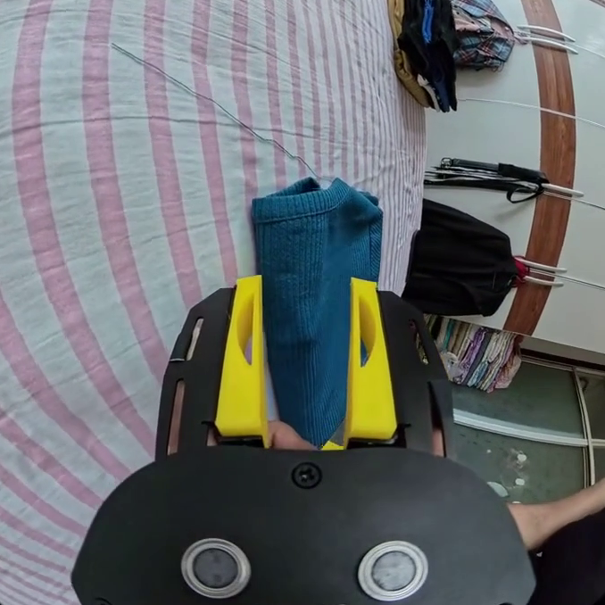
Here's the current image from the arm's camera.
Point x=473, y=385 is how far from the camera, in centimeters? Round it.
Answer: Close to 197 cm.
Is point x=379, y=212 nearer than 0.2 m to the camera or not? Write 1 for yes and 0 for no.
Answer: 0
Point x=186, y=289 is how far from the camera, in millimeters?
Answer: Looks like 162 mm.
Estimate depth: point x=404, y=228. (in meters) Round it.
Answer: It's roughly 0.68 m from the lens.
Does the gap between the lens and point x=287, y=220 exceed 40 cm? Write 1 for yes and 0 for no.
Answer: 0
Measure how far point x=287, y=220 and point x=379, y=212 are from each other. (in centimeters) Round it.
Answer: 24 cm or so.
